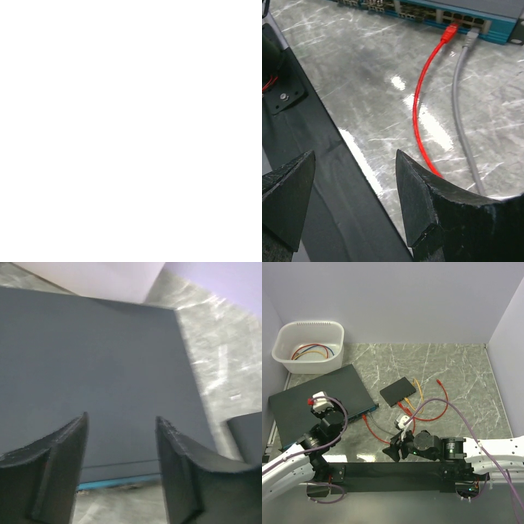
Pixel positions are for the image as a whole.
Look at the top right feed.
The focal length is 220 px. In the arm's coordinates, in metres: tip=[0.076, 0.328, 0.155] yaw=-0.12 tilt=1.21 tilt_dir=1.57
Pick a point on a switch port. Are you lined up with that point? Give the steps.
Switch port: at (451, 24)
Spot straight below the gripper: (392, 177)
Gap right in the picture ≈ 0.095 m
Gap up in the picture ≈ 0.202 m
Picture right, in the arm's axes = (cos(yaw), sin(yaw)) = (cos(-0.12), sin(-0.12)) = (0.993, -0.120)
Picture up, in the arm's axes = (-sin(yaw), cos(yaw)) = (0.120, 0.993)
Move = gap right · picture right + gap up · picture up = 0.095 · (0.993, -0.120) + 0.202 · (0.120, 0.993) = (0.119, 0.189) m
Target = tip + move = (0.076, 0.328) + (0.119, 0.189) = (0.195, 0.517) m
Distance to move = √(0.119² + 0.189²) = 0.223 m
Lined up (within 0.02 m)? 0.223 ≥ 0.02, so no
